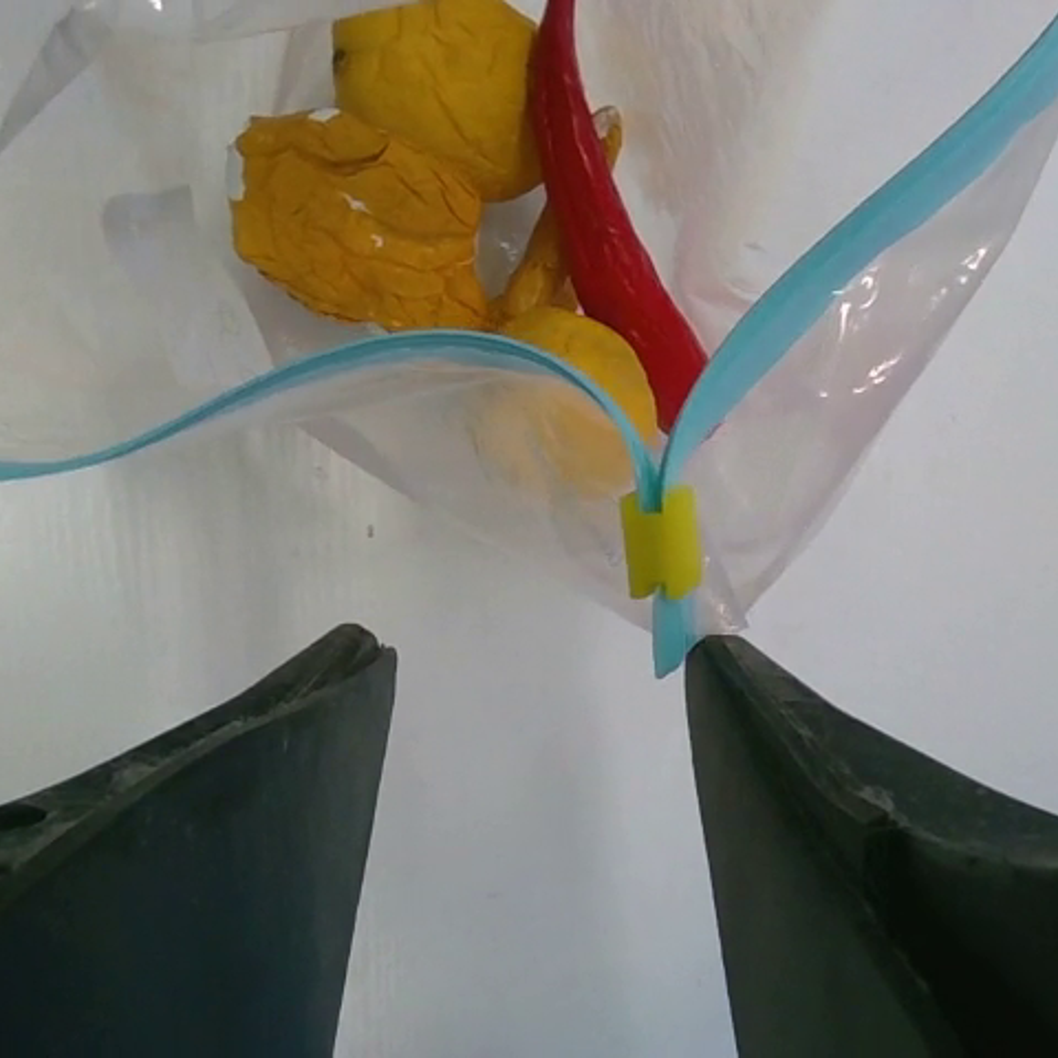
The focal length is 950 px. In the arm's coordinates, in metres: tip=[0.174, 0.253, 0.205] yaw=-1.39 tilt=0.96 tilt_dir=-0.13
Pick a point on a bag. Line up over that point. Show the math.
Bag: at (56, 265)
Where the gripper would land: (316, 588)
Error right in the picture ≈ -0.082 m
Error up in the picture ≈ 0.101 m
Picture right, in the arm's axes = (cos(yaw), sin(yaw)) = (cos(-1.39), sin(-1.39)) = (0.180, -0.984)
Picture up, in the arm's axes = (-sin(yaw), cos(yaw)) = (0.984, 0.180)
Move = error right × picture right + error up × picture up = -0.082 × (0.180, -0.984) + 0.101 × (0.984, 0.180) = (0.085, 0.099) m
Goal = tip + move = (0.174, 0.253) + (0.085, 0.099) = (0.259, 0.352) m
Length of the move = √(0.085² + 0.099²) = 0.130 m
Lined up before moving (within 0.02 m)? 0.130 ≥ 0.02, so no
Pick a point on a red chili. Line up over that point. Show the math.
Red chili: at (616, 285)
Where the gripper would land: (316, 588)
Error right in the picture ≈ 0.059 m
Error up in the picture ≈ 0.085 m
Picture right, in the arm's axes = (cos(yaw), sin(yaw)) = (cos(-1.39), sin(-1.39)) = (0.180, -0.984)
Picture up, in the arm's axes = (-sin(yaw), cos(yaw)) = (0.984, 0.180)
Move = error right × picture right + error up × picture up = 0.059 × (0.180, -0.984) + 0.085 × (0.984, 0.180) = (0.094, -0.043) m
Goal = tip + move = (0.174, 0.253) + (0.094, -0.043) = (0.268, 0.210) m
Length of the move = √(0.094² + (-0.043)²) = 0.103 m
Lined up before moving (within 0.02 m)? 0.103 ≥ 0.02, so no
